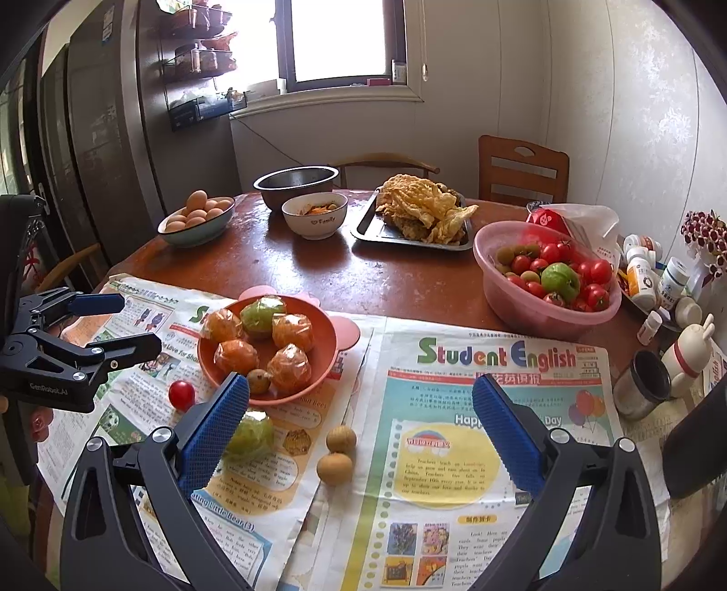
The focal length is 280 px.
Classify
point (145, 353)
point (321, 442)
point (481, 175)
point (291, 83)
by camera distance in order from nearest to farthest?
point (145, 353), point (321, 442), point (481, 175), point (291, 83)

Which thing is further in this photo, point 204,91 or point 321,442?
point 204,91

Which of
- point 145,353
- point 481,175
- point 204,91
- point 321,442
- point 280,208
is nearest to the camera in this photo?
point 145,353

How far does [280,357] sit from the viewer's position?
232 millimetres

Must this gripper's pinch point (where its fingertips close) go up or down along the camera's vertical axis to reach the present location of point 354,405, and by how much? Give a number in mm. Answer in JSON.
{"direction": "down", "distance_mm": 56}

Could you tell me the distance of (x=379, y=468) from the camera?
0.187 metres

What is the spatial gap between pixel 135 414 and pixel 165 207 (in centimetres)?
86.1

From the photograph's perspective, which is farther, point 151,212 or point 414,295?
point 151,212

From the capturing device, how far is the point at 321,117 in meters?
1.051

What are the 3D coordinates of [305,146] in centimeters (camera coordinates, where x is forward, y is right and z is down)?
(114.6, -25.5, -71.5)

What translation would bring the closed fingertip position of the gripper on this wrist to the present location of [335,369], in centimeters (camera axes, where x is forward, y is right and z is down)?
(13.3, -2.5, 3.1)

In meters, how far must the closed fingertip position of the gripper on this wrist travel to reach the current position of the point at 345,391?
0.125

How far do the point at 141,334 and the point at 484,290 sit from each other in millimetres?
356

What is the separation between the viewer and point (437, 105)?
0.962 metres

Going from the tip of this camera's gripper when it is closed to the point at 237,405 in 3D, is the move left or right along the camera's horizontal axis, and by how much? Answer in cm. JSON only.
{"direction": "left", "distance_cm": 5.0}

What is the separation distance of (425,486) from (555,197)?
3.879 feet

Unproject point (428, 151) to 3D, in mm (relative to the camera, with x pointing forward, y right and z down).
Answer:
(1106, 309, -669)

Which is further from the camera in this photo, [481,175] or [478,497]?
[481,175]

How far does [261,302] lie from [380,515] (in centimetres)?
23.2

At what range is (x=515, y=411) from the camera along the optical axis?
0.262 feet

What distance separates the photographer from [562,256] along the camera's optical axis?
12.12 inches

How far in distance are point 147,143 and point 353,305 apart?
919mm

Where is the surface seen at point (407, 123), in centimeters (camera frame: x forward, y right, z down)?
(103.8, 20.9, -77.6)

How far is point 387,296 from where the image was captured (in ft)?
1.139

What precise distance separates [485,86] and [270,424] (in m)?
1.376

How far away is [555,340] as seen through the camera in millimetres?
252

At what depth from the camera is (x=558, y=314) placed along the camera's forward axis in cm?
21.2
